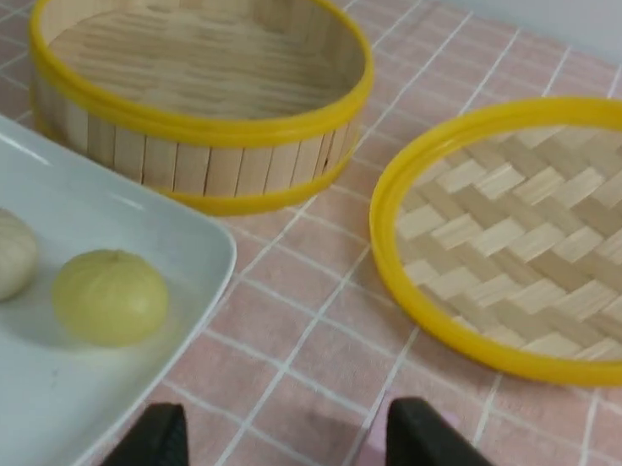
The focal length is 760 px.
Q: I'd like to know the width of the yellow bun at (x=108, y=290). (Unit: m)
A: 0.053 metres.
Q: Is it the yellow bun at (x=108, y=290) or the basket at (x=202, y=78) that's closer to the camera?
A: The yellow bun.
